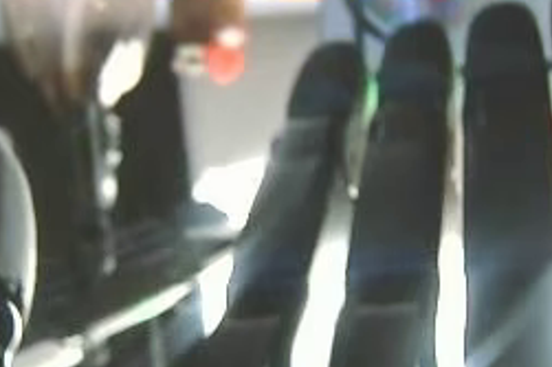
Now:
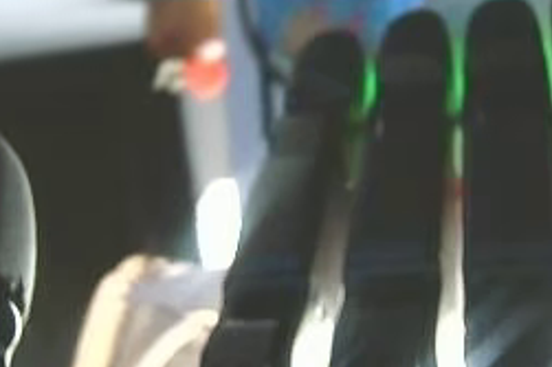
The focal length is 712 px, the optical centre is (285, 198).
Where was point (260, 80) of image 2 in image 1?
[352, 31]
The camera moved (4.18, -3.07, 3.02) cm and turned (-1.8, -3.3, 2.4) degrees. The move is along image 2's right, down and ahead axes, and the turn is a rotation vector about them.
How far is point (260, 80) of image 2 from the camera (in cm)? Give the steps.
Same point in image 1: (352, 31)
Lens distortion: small
Without the rotation = (352, 31) rotated by (1.8, 3.3, -2.4) degrees = (387, 2)
Disparity in x = 387 − 260 = 127 px
Pixels from centre = 387 − 285 = 102 px
Depth = (focal length × move right − pixels from centre × move ahead) / disparity = (712 × 4.18 − 102 × 3.02) / 127 = (2976.16 − 308.04) / 127 = 2668.12 / 127 = 21.0 cm
